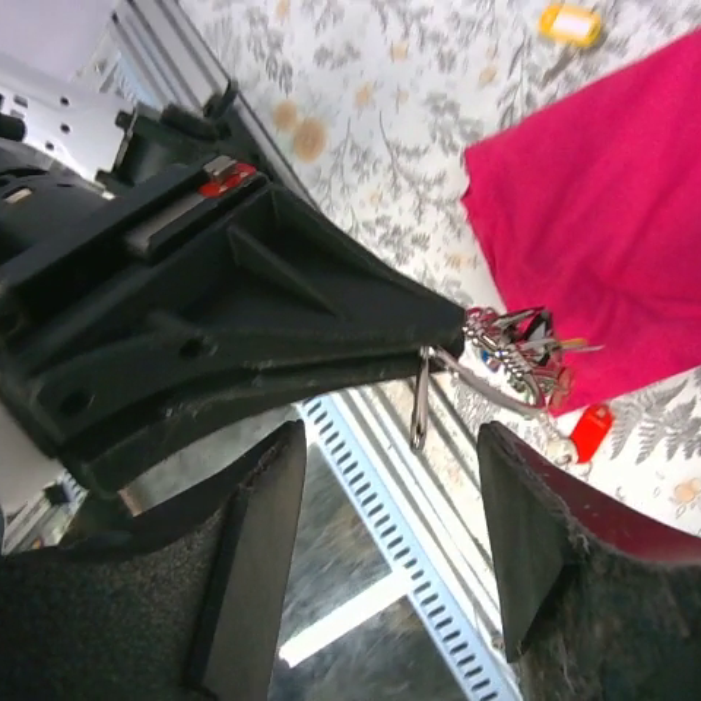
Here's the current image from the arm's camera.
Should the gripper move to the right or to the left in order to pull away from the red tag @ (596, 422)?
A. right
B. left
B
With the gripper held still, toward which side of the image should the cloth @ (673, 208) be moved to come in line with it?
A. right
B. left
B
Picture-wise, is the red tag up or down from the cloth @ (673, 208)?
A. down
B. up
A
